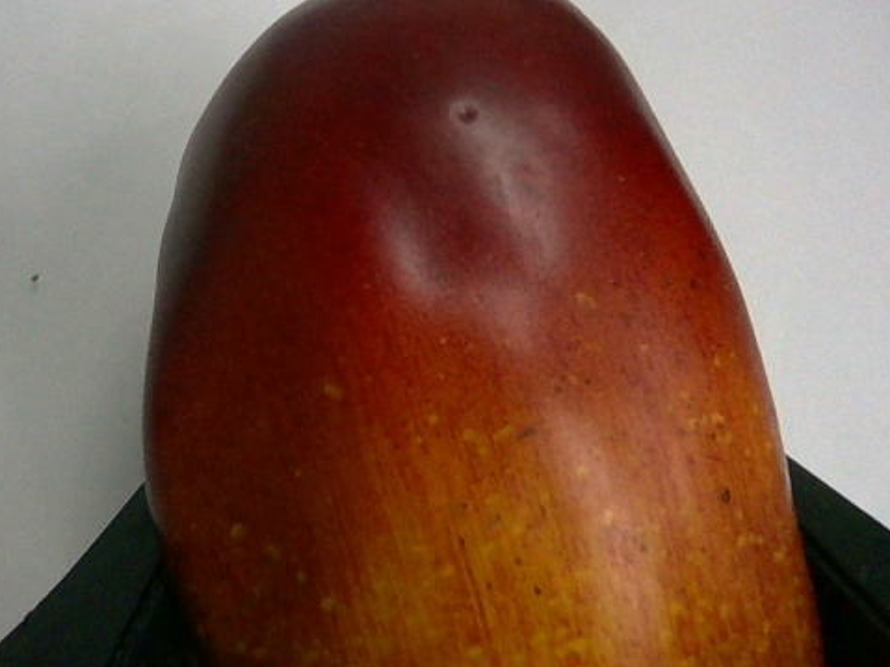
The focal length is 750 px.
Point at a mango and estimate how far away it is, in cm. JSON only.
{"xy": [469, 372], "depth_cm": 6.1}
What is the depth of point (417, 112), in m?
0.068
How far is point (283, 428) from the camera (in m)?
0.062
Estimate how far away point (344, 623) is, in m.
0.058
